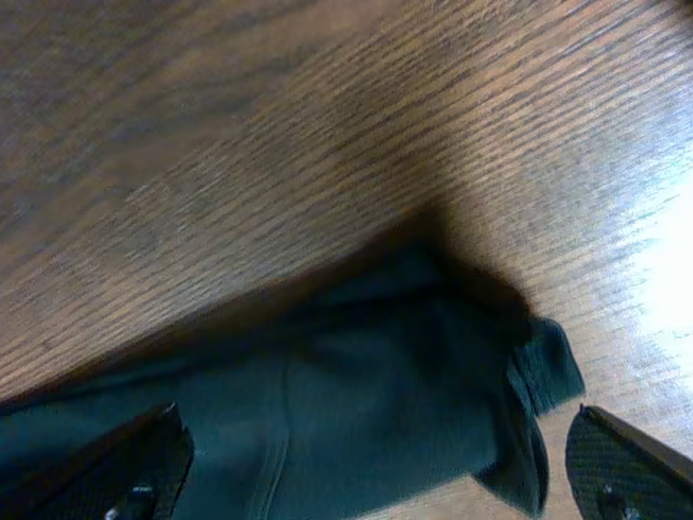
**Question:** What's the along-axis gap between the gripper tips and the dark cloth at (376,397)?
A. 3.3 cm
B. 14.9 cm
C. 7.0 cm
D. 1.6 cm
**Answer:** A

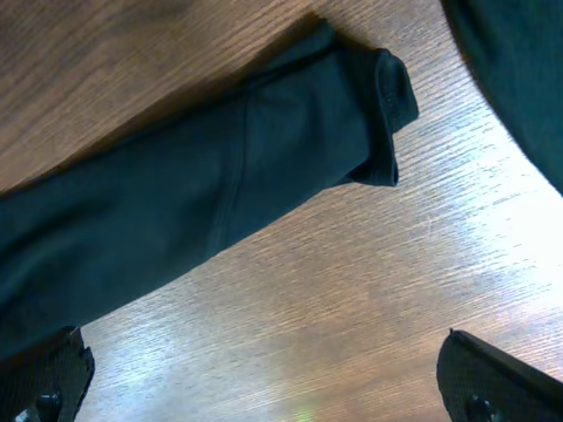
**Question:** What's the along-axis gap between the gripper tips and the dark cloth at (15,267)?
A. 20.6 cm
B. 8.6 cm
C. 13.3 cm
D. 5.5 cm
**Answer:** C

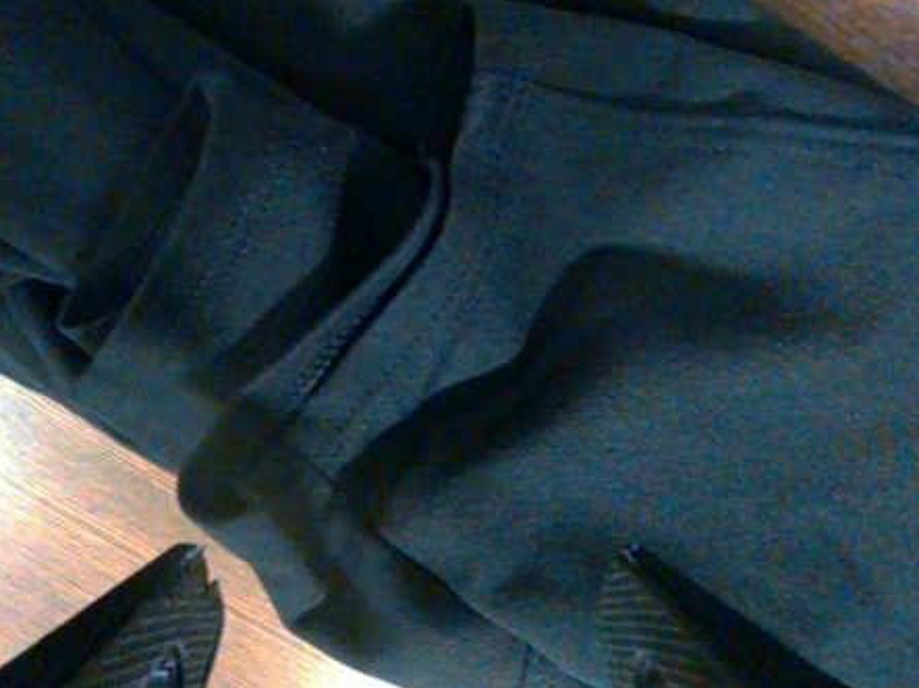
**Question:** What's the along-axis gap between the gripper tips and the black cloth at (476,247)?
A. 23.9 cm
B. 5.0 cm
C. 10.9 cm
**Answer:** B

